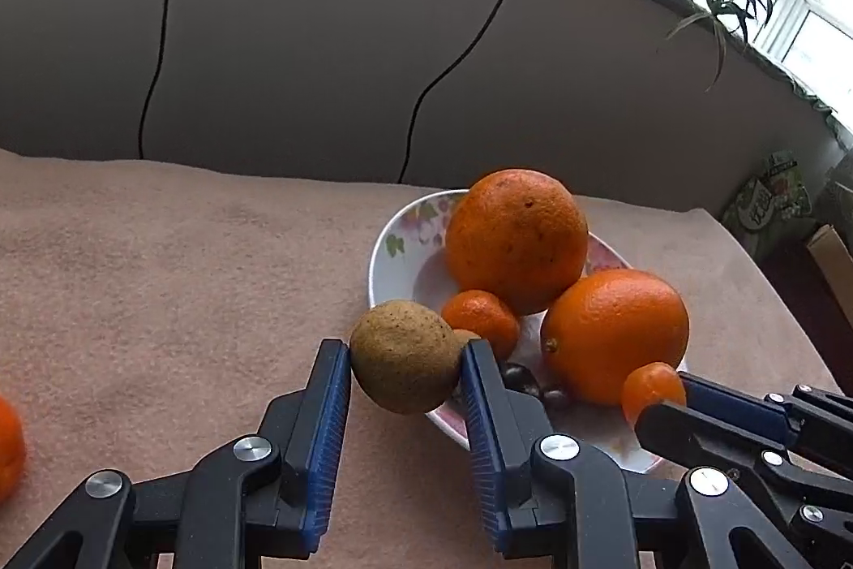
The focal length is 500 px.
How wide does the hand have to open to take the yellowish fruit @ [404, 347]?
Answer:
about 1.1 inches
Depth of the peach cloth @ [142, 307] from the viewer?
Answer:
about 7.4 inches
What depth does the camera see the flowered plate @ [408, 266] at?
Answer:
about 9.2 inches
